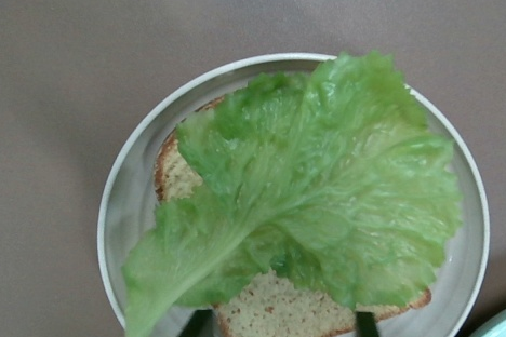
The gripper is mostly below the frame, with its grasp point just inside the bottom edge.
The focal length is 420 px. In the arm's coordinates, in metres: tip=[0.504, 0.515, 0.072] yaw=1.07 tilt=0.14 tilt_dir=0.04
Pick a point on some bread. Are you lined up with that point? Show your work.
Bread: at (274, 320)
Where the gripper would land: (284, 276)
Error right in the image ≈ -0.006 m
Error up in the image ≈ -0.028 m
Image right, in the arm's axes = (cos(yaw), sin(yaw)) = (cos(1.07), sin(1.07)) = (0.480, 0.877)
Image up, in the arm's axes = (-sin(yaw), cos(yaw)) = (-0.877, 0.480)
Move = error right × image right + error up × image up = -0.006 × (0.480, 0.877) + (-0.028) × (-0.877, 0.480) = (0.022, -0.019) m
Target = tip + move = (0.504, 0.515) + (0.022, -0.019) = (0.526, 0.496) m
Length of the move = √(0.022² + (-0.019)²) = 0.029 m
Lined up (within 0.02 m)? 0.029 ≥ 0.02, so no
